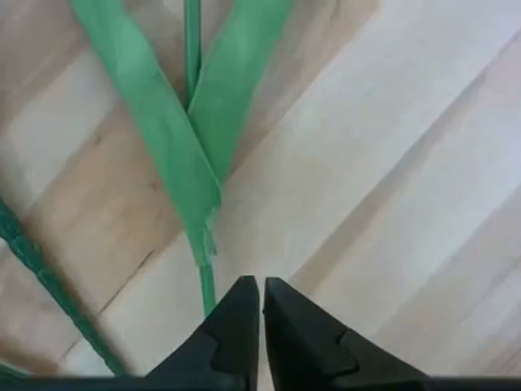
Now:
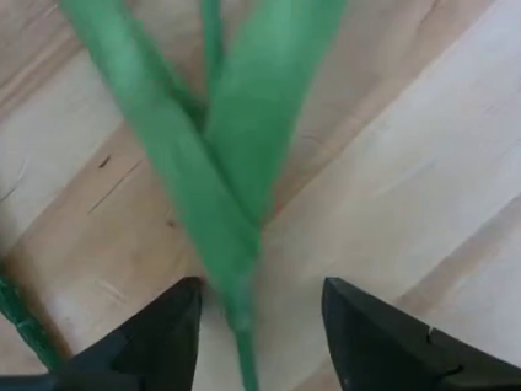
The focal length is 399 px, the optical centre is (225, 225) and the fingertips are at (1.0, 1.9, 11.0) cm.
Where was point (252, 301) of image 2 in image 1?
[217, 238]
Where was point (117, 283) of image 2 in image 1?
[113, 235]
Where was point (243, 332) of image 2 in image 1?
[207, 266]
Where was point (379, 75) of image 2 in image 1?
[302, 60]
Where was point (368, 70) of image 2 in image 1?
[294, 58]
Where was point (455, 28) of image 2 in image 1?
[353, 26]
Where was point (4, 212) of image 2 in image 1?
[22, 182]
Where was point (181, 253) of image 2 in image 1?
[162, 210]
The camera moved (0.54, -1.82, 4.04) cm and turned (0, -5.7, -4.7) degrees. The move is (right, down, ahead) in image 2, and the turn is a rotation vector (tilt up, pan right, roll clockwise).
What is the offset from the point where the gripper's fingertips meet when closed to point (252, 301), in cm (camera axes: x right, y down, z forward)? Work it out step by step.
In image 1: (217, 238)
Lens distortion: small
Corrected for the turn = (217, 238) rotated by (0, 5.7, 4.7) degrees = (256, 239)
Shift in y = 239 − 301 = -62 px
Pixels from centre = 239 − 225 = 14 px
Depth = (focal length × move down − pixels from centre × move ahead) ÷ shift = (399 × (-1.82) − 14 × 4.04) ÷ (-62) = (-726.18 − 56.56) ÷ (-62) = -782.74 ÷ (-62) = 12.6 cm
Right of the camera = (x − centre x) × depth ÷ focal length = (252 − 225) × 12.6 ÷ 399 = 0.9 cm
Down from the camera = (y − centre y) × depth ÷ focal length = (301 − 225) × 12.6 ÷ 399 = 2.4 cm
From the fingertips = (right, down, depth) − fingertips = (0.9, 2.4, 12.6) − (1.0, 1.9, 11.0) = (-0.1, 0.5, 1.6) cm
If I closed now, would that point be between the fingertips? maybe
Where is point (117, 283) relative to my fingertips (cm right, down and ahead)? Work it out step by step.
In image 1: (113, 235)
Lens distortion: small
Corrected for the turn = (113, 235) rotated by (0, 5.7, 4.7) degrees = (154, 227)
Shift in y = 227 − 283 = -56 px
Pixels from centre = 227 − 225 = 2 px
Depth = (focal length × move down − pixels from centre × move ahead) ÷ shift = (399 × (-1.82) − 2 × 4.04) ÷ (-56) = (-726.18 − 8.08) ÷ (-56) = -734.26 ÷ (-56) = 13.1 cm
Right of the camera = (x − centre x) × depth ÷ focal length = (117 − 225) × 13.1 ÷ 399 = -3.5 cm
Down from the camera = (y − centre y) × depth ÷ focal length = (283 − 225) × 13.1 ÷ 399 = 1.9 cm
From the fingertips = (right, down, depth) − fingertips = (-3.5, 1.9, 13.1) − (1.0, 1.9, 11.0) = (-4.5, 0.0, 2.1) cm
If I closed now, would that point be between the fingertips? no
